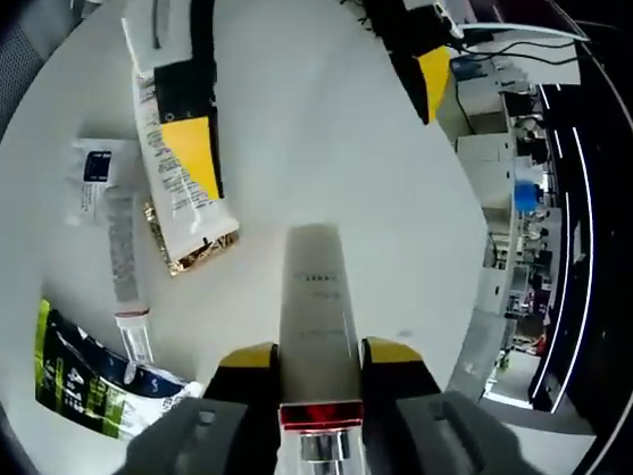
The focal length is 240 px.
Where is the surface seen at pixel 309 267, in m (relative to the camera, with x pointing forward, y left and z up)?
(0.137, 0.004, -0.017)

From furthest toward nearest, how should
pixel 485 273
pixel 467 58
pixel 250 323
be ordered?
1. pixel 467 58
2. pixel 485 273
3. pixel 250 323

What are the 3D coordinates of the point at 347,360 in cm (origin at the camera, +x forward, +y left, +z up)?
(9.3, -1.3, -5.3)

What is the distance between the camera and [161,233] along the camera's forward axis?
14.9 cm

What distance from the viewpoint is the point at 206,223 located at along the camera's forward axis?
0.16m

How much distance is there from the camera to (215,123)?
8.2cm

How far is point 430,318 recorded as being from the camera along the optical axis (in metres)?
0.45

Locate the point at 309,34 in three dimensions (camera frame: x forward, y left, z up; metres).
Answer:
(0.212, 0.011, 0.244)

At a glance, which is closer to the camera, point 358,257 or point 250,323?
point 250,323

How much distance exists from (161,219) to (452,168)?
1.859ft

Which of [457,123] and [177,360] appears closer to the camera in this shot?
[177,360]

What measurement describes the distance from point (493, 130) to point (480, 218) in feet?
9.11

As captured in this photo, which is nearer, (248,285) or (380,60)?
(248,285)

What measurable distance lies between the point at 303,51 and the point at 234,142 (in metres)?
0.14

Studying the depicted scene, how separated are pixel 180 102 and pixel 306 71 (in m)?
0.20

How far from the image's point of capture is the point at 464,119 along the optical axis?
2567 mm

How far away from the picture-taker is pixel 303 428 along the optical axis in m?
0.07

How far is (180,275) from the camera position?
162 millimetres

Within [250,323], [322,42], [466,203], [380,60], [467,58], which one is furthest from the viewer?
[467,58]

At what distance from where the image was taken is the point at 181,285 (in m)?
0.16

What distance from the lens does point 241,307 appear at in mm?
196

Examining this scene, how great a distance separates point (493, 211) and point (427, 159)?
2.37 metres

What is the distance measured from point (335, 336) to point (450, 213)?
1.594 ft
